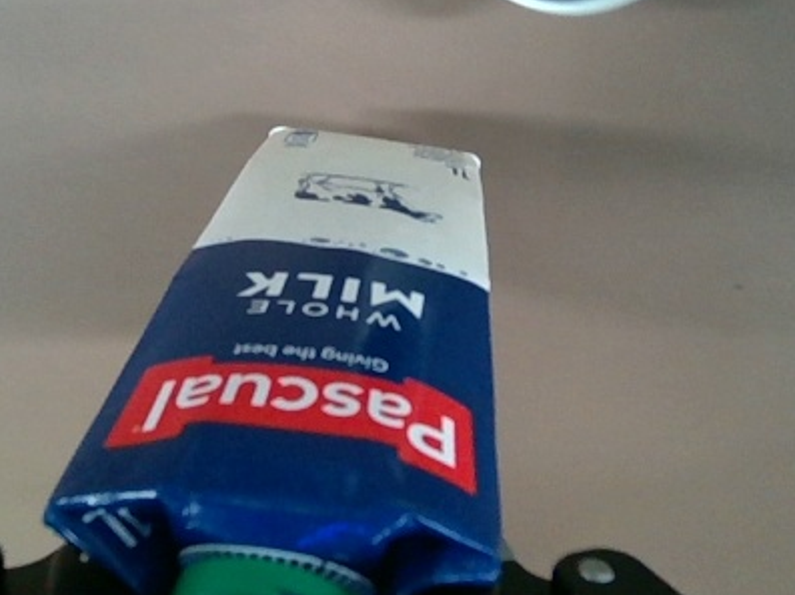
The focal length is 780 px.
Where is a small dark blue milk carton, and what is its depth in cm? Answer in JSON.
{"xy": [279, 475], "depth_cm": 10.6}
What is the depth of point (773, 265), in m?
0.352
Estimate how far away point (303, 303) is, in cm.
14.3
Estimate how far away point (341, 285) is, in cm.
14.8
